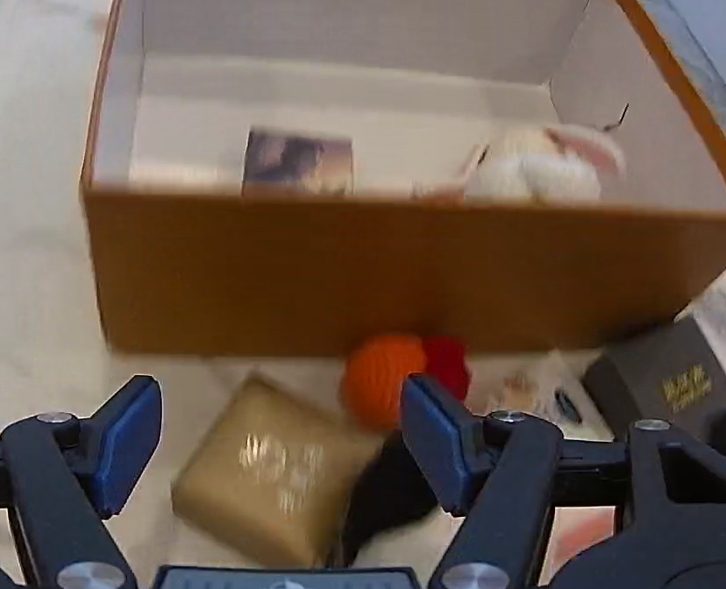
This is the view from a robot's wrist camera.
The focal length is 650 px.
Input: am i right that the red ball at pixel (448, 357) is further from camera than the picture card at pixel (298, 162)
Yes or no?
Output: No
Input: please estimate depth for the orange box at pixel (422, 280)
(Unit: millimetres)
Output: 252 millimetres
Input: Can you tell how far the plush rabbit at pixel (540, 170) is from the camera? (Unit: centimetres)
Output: 29.9 centimetres
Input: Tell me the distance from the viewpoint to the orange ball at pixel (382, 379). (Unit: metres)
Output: 0.265 metres
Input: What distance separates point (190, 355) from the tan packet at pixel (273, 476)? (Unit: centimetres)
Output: 8.3 centimetres
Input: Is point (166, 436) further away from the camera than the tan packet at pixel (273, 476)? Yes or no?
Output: Yes
